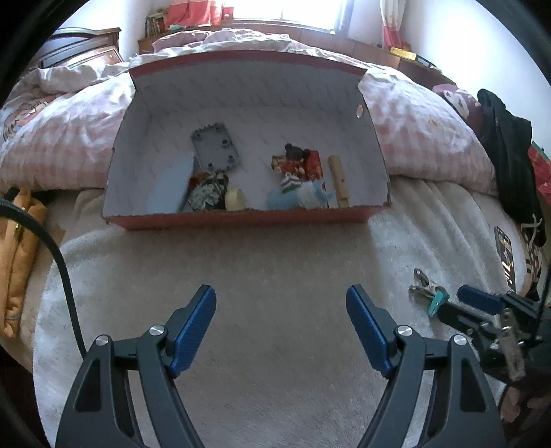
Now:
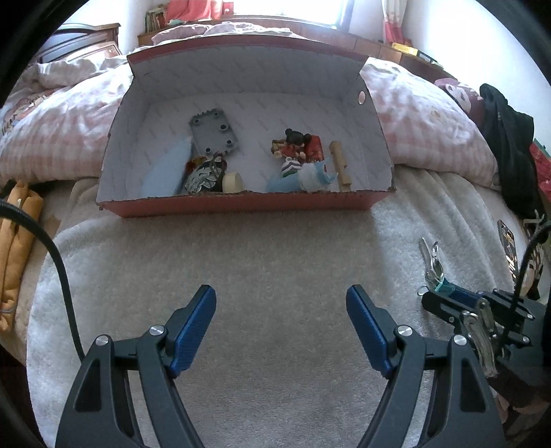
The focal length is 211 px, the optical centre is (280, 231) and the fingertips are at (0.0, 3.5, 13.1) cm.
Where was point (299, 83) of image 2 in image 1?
[299, 97]
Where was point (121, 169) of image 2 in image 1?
[126, 183]
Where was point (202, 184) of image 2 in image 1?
[205, 201]
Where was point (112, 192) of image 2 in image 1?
[118, 207]
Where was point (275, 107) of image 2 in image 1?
[275, 121]
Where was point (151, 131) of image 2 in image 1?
[154, 145]
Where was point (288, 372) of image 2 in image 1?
[289, 378]
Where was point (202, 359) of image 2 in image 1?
[207, 366]
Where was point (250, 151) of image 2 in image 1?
[251, 167]
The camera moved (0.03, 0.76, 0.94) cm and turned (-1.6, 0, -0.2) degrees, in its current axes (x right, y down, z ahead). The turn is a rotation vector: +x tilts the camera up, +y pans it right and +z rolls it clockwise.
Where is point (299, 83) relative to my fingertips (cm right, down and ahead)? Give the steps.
In image 1: (299, 97)
Lens distortion: too large to triangulate
Depth by eye ≈ 22.0 cm
Right of the camera ≈ 2.5 cm
Down from the camera ≈ -18.7 cm
Offset = (right, down, depth) − fingertips = (2.5, -18.7, 22.0) − (0.0, 3.5, 13.1) = (2.5, -22.2, 8.9) cm
Would the fingertips close on that exact spot? no
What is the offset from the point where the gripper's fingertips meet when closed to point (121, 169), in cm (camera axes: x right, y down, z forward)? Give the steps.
In image 1: (126, 183)
Lens distortion: too large to triangulate
Depth by eye ≈ 17.1 cm
Right of the camera ≈ -16.9 cm
Down from the camera ≈ -6.6 cm
Offset = (right, down, depth) − fingertips = (-16.9, -6.6, 17.1) − (0.0, 3.5, 13.1) = (-16.9, -10.1, 4.0) cm
Would the fingertips close on that exact spot? no
